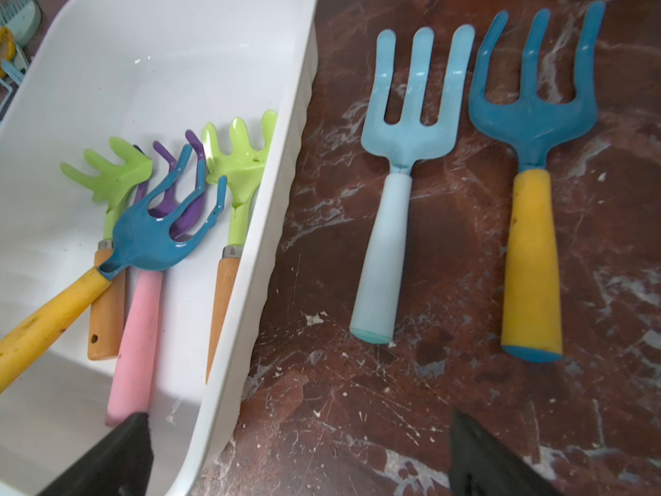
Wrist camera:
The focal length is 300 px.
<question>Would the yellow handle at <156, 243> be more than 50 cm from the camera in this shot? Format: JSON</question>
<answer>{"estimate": false}</answer>
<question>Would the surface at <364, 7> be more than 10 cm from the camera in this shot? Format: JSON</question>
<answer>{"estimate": true}</answer>
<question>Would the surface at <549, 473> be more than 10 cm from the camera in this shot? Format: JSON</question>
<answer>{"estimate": true}</answer>
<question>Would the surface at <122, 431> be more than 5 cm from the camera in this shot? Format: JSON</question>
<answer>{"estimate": true}</answer>
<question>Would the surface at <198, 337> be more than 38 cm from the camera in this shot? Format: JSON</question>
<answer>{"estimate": false}</answer>
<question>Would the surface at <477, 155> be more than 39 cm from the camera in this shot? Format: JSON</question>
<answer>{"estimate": false}</answer>
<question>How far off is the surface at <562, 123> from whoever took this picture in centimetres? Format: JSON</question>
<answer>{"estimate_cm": 21.4}</answer>
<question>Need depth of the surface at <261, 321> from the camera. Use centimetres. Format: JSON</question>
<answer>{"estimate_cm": 21.1}</answer>
